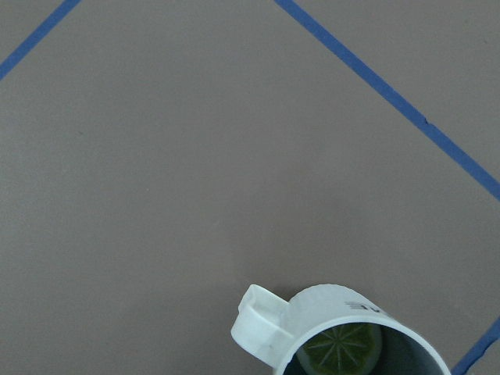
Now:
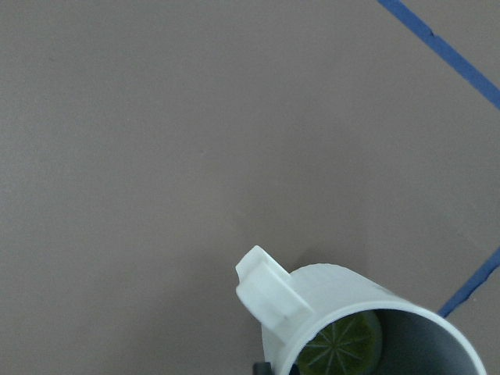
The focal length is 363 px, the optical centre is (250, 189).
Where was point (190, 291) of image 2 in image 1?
[197, 357]
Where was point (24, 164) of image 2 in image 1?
[48, 228]
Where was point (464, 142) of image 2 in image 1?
[458, 221]
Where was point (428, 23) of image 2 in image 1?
[422, 112]
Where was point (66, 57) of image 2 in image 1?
[94, 132]
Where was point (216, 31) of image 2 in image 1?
[231, 114]
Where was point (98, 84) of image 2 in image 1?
[122, 157]
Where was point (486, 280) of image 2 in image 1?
[482, 354]
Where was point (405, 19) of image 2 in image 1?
[402, 108]
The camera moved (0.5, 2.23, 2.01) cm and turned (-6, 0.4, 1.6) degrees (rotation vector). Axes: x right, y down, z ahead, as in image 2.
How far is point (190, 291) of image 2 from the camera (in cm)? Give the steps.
In image 1: (197, 357)
Lens distortion: small
With the camera's turn undone = (197, 357) rotated by (6, -0.4, -1.6) degrees = (201, 314)
Disparity in y = 314 - 291 = 23 px
Pixels from centre = 314 - 189 = 125 px
Depth = (focal length * move down - pixels from centre * move ahead) / disparity = (363 * 2.23 - 125 * 2.01) / 23 = (809.49 - 251.25) / 23 = 558.24 / 23 = 24.3 cm
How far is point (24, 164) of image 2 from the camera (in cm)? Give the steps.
In image 1: (48, 228)
Lens distortion: small
With the camera's turn undone = (48, 228) rotated by (6, -0.4, -1.6) degrees = (47, 196)
Disparity in y = 196 - 164 = 32 px
Pixels from centre = 196 - 189 = 7 px
Depth = (focal length * move down - pixels from centre * move ahead) / disparity = (363 * 2.23 - 7 * 2.01) / 32 = (809.49 - 14.07) / 32 = 795.42 / 32 = 24.9 cm
